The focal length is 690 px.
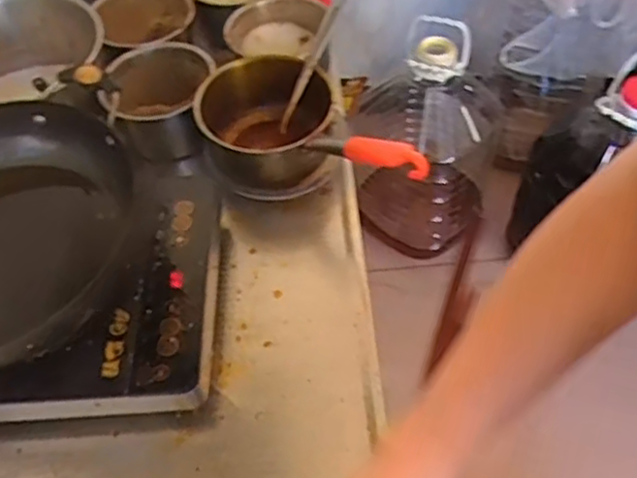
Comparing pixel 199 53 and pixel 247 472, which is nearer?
pixel 247 472

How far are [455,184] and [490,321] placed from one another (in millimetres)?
1101

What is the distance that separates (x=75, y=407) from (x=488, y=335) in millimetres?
479

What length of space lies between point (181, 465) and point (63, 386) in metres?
0.138

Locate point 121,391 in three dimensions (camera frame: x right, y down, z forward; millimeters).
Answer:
(-185, 143, 653)

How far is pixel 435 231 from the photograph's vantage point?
58.42 inches

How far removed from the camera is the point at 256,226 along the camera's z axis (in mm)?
897

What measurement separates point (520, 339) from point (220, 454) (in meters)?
0.437

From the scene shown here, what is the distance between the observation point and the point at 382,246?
1.539m

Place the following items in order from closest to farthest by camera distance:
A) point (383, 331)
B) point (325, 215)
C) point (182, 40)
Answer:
point (325, 215) < point (182, 40) < point (383, 331)

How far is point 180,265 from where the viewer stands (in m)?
0.742

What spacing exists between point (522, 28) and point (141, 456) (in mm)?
1100

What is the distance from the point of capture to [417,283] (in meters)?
1.479

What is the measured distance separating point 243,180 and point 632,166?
0.596 m

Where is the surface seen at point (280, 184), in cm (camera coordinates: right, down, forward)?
(-4.7, -6.7, 85.7)

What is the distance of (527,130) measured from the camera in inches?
61.59

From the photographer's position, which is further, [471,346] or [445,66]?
[445,66]

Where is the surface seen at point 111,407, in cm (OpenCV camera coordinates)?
(-19.9, 16.2, 66.6)

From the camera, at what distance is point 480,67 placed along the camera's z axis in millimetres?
1622

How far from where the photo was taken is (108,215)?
2.516ft

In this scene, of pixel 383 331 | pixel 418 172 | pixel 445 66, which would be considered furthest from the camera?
pixel 383 331

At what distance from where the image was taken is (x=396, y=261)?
1.535 m

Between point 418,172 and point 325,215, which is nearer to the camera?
point 418,172
